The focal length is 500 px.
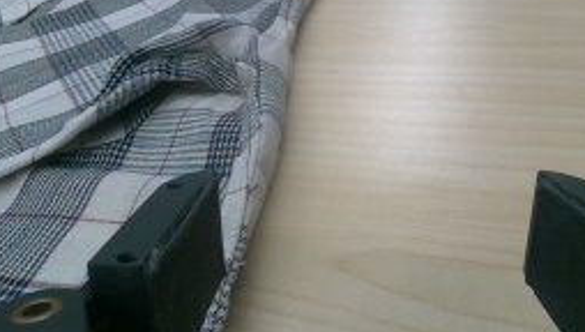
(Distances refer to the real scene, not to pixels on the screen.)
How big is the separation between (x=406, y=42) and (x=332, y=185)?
11.5 centimetres

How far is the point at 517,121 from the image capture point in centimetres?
19.8

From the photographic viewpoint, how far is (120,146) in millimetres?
217

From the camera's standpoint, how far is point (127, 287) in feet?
0.224

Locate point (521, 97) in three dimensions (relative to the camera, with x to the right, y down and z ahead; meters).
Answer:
(0.099, -0.029, 0.209)

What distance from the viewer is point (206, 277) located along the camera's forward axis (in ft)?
0.287

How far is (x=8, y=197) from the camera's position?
20.5 cm

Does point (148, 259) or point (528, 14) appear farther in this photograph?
point (528, 14)

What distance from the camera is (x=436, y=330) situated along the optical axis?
135mm

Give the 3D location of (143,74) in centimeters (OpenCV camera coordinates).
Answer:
(-6.4, -3.9, 22.2)

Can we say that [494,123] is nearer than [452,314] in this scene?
No

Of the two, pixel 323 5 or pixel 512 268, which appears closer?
pixel 512 268

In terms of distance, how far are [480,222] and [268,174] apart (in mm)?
73

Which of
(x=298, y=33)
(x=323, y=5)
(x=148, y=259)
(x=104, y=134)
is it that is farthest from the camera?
(x=323, y=5)

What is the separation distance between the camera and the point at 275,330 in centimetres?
14.3

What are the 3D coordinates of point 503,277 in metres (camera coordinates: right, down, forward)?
(0.062, 0.033, 0.144)

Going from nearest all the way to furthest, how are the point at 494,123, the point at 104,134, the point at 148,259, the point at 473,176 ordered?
1. the point at 148,259
2. the point at 473,176
3. the point at 494,123
4. the point at 104,134

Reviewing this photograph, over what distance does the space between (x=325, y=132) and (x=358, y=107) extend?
0.074 feet

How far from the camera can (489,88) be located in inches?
8.58

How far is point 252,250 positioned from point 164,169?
0.059 metres

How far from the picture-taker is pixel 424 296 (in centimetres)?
14.4

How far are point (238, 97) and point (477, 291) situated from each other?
0.139 m

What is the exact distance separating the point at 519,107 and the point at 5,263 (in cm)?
20.4
